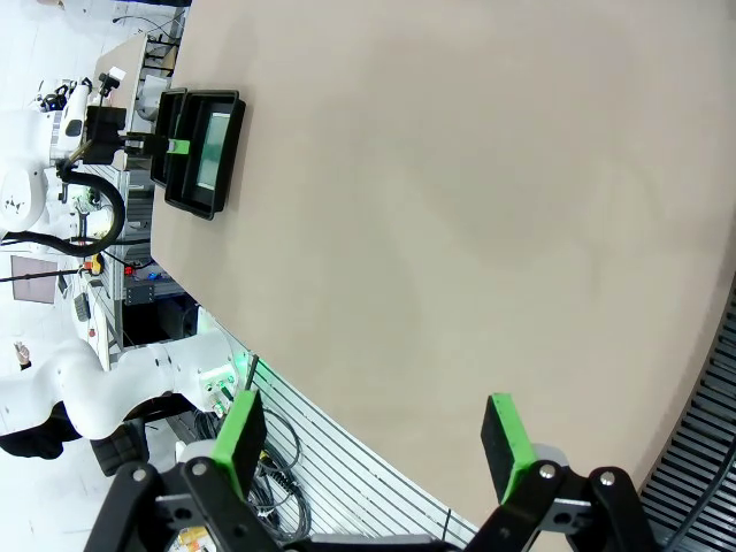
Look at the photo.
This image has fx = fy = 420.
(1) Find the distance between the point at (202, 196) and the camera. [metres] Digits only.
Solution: 0.628
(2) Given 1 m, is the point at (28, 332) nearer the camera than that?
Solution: Nope.
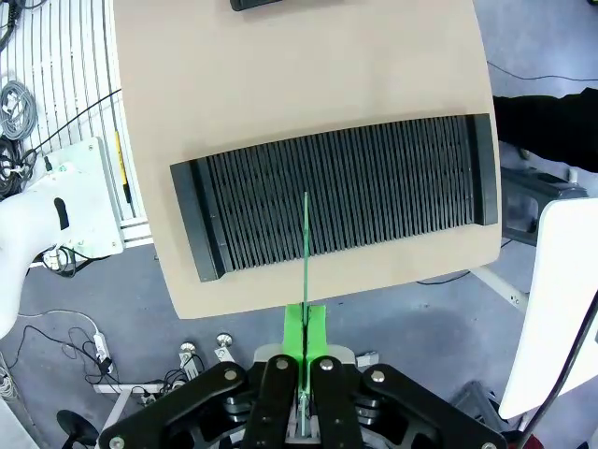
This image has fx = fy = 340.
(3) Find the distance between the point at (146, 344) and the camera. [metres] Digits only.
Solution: 1.579
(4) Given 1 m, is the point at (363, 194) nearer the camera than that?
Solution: Yep.
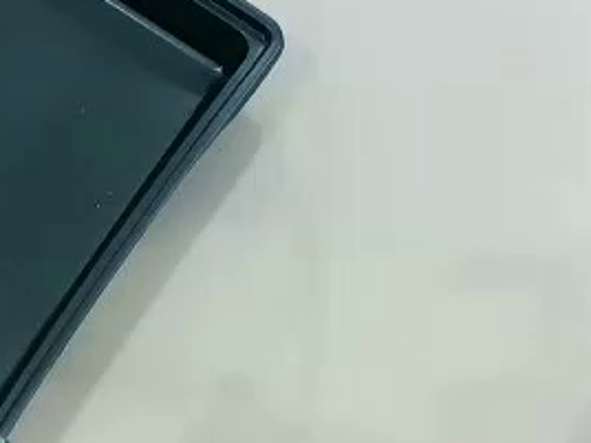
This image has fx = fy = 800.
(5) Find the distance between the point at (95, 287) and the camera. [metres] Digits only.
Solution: 0.229
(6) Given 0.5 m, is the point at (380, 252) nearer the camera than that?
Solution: Yep.
